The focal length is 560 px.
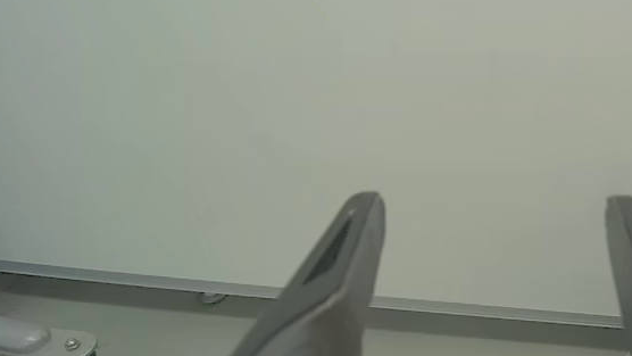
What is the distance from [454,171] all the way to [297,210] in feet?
0.655

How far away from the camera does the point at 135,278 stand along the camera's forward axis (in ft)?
2.737

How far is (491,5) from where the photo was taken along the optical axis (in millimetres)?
515

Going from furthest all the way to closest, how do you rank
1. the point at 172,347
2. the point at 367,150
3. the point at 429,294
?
1. the point at 172,347
2. the point at 429,294
3. the point at 367,150

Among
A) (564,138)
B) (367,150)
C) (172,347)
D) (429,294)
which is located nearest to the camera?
(564,138)

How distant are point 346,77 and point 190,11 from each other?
168mm

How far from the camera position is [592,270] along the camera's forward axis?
2.044 feet

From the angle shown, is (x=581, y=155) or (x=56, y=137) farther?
(x=56, y=137)

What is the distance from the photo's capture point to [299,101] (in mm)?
628

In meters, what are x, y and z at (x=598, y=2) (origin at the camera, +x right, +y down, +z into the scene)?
(0.265, -0.169, 0.481)

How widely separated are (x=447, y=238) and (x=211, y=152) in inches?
11.46

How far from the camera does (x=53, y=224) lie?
81.9 cm

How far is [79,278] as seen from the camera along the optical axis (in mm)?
861

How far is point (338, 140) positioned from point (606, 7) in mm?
318

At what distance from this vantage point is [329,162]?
65.6 centimetres

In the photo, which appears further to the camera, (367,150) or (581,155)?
(367,150)

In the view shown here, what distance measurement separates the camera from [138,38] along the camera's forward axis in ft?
2.117

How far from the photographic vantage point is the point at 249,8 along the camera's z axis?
59.2 centimetres

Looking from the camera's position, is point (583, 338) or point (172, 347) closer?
point (583, 338)

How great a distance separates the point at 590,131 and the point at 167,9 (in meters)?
0.456

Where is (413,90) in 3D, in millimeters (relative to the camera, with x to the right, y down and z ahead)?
(101, -92, 582)

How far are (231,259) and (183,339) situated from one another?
0.142 m

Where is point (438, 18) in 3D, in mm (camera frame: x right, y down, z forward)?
(118, -158, 538)
